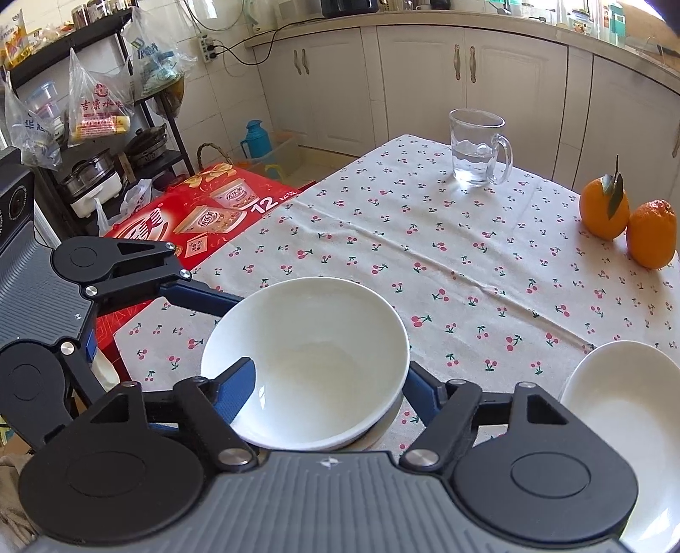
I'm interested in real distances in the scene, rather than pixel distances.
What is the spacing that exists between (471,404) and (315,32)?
5.113 feet

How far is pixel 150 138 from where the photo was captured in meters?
1.114

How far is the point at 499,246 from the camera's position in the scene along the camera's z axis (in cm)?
31.2

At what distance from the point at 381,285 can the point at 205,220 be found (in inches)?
13.31

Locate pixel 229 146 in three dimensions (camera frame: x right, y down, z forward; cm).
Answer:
(-57.5, -84.2, 162.5)

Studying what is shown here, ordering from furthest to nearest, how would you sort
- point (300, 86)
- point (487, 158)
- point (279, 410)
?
point (300, 86), point (487, 158), point (279, 410)

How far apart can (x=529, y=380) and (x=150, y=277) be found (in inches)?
11.02

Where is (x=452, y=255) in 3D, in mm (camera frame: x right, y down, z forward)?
(131, -39, 317)

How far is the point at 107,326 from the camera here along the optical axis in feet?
1.183

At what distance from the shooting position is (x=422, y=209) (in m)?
0.375

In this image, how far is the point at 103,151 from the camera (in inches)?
37.22

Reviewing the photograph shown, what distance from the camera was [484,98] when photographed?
0.872m

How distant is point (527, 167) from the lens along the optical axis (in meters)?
0.930

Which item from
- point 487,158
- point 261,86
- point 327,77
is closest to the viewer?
point 487,158

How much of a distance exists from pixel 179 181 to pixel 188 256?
1.047m

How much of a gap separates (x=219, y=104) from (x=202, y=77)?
0.201 metres

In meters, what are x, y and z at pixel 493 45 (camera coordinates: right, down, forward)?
(0.543, -0.815, 0.697)

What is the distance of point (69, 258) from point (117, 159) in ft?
4.062

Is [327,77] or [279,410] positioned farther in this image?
[327,77]

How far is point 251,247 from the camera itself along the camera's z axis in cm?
37.6

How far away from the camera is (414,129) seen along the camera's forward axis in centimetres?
117.9

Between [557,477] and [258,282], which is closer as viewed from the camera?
[557,477]

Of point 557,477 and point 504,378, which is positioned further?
point 504,378
